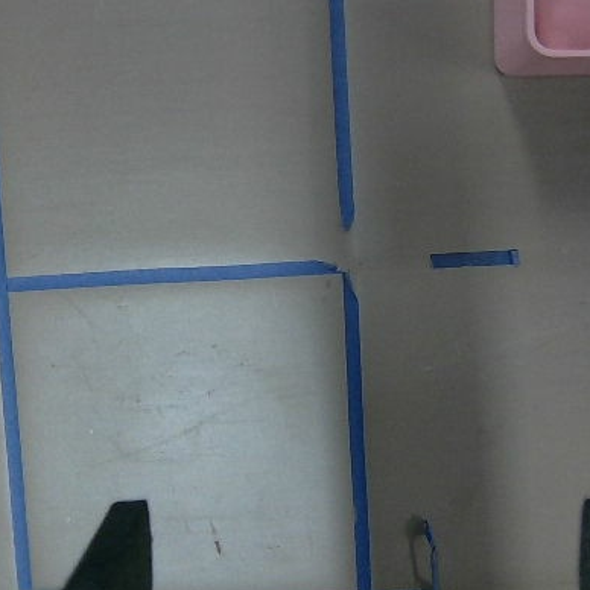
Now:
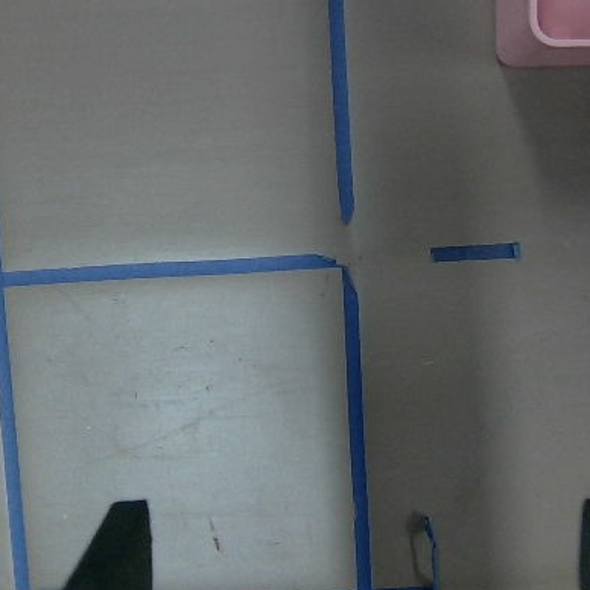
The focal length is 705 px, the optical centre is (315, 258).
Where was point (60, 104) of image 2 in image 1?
[64, 112]
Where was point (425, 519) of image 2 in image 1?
[424, 522]
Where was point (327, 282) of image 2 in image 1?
[328, 287]
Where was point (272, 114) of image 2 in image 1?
[274, 122]
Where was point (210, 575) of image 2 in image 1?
[211, 578]
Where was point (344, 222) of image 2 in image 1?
[345, 229]
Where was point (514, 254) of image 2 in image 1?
[513, 261]
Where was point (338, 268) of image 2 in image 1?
[339, 274]
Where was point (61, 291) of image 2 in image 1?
[65, 296]
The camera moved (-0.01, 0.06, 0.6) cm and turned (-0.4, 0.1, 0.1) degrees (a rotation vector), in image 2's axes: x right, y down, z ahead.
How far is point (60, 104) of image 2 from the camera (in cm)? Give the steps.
Match in image 1: (64, 112)
Lens distortion: small
Without the rotation = (64, 112) rotated by (0.4, -0.1, -0.1) degrees = (62, 107)
Shift in y = 107 - 104 = 3 px, too small to triangulate
Depth by eye ≈ 47.0 cm
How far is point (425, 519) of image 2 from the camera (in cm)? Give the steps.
Match in image 1: (424, 522)
Lens distortion: small
Without the rotation = (424, 522) rotated by (0.4, -0.1, -0.1) degrees = (423, 516)
Shift in y = 516 - 519 = -3 px, too small to triangulate
Depth by eye ≈ 49.3 cm
